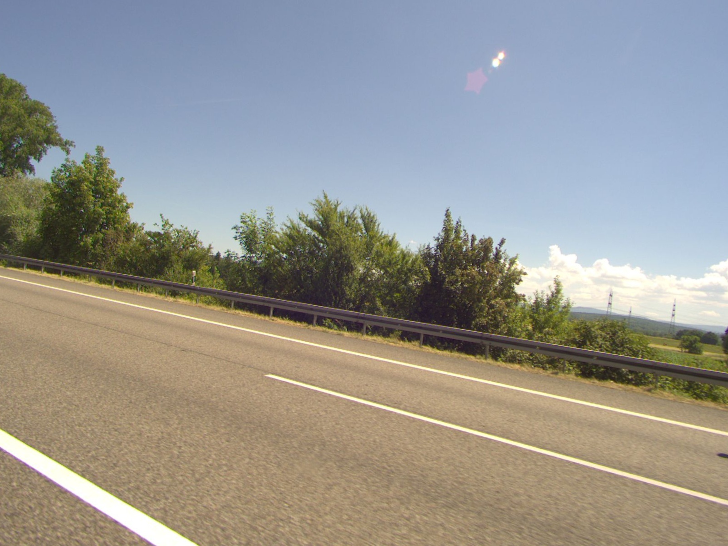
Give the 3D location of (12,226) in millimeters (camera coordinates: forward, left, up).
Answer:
(31492, 25264, 3196)

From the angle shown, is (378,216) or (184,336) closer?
(184,336)

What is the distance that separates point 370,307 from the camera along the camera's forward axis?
18561 millimetres

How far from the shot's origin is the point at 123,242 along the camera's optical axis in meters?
27.6

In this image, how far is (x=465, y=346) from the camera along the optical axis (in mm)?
15516

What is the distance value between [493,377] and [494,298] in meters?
6.47

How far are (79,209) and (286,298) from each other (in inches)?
666

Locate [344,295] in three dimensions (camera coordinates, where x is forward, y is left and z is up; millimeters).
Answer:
(18233, 809, -887)

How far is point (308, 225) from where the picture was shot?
20.4 metres

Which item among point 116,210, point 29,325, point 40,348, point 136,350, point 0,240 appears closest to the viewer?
point 40,348

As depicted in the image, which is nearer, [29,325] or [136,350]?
[136,350]

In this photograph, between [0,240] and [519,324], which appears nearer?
[519,324]

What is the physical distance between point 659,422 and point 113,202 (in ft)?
99.9

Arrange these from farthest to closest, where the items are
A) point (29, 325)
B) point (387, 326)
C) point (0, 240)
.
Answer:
point (0, 240)
point (387, 326)
point (29, 325)

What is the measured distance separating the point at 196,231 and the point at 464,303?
17.0m

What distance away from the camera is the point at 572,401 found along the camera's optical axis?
8.25 metres

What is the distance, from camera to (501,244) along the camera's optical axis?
53.2 feet

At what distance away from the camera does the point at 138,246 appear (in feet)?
80.6

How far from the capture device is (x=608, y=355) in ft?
44.8

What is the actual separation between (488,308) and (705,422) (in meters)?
7.72

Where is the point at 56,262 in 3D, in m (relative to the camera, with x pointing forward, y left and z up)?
(27.36, 19.19, 0.62)

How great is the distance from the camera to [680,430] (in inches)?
279

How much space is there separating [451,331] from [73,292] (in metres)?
14.2
